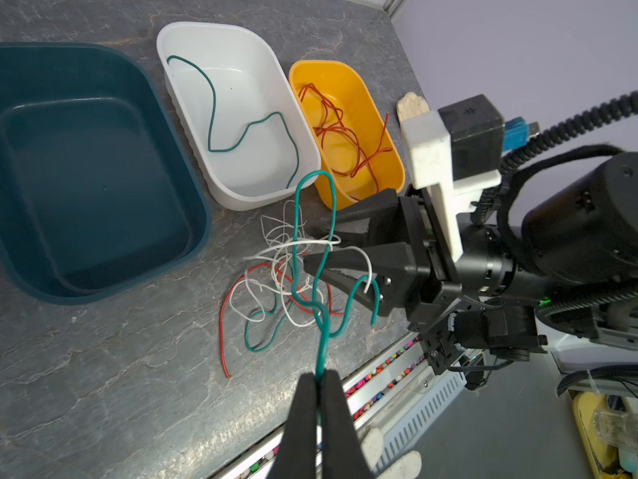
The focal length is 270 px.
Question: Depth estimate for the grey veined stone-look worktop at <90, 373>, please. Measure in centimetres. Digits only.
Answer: 26.1

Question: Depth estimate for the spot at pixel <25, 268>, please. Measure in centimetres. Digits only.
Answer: 22.1

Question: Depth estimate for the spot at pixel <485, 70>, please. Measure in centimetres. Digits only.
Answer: 64.7

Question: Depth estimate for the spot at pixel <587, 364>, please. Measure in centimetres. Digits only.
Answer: 64.3

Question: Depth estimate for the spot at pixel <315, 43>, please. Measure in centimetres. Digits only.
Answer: 55.9

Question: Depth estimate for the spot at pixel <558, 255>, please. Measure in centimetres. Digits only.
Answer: 17.3

